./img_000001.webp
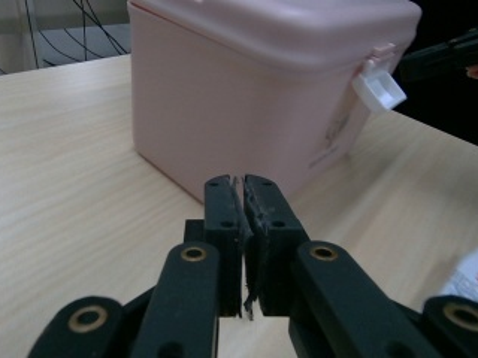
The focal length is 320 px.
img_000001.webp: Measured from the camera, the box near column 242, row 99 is 18.7 cm away.
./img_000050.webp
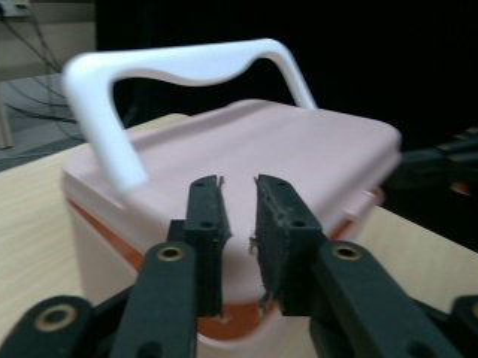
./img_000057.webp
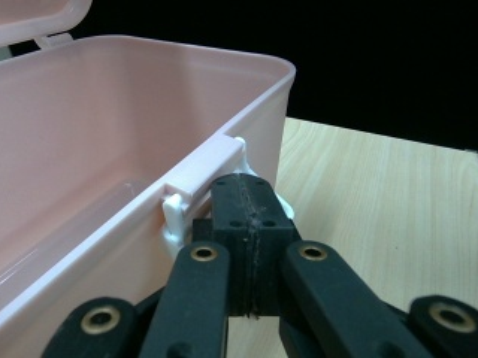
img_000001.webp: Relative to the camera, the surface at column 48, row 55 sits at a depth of 177.2 cm.
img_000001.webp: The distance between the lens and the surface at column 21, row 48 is 136.5 cm.
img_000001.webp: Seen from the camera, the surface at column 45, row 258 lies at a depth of 19.2 cm.
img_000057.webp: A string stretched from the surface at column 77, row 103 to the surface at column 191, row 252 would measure 20.9 cm.
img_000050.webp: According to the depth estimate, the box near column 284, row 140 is 21.7 cm from the camera.
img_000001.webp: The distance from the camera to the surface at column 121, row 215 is 23.3 cm.
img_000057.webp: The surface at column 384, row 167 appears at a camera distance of 32.3 cm.
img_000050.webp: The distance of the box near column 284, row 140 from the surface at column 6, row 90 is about 216.3 cm.
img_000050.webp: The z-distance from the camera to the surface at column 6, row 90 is 178.6 cm.
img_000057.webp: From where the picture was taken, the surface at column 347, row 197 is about 28.5 cm away.
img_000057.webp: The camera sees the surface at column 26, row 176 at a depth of 21.0 cm.
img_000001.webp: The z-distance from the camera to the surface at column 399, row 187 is 34.3 cm.
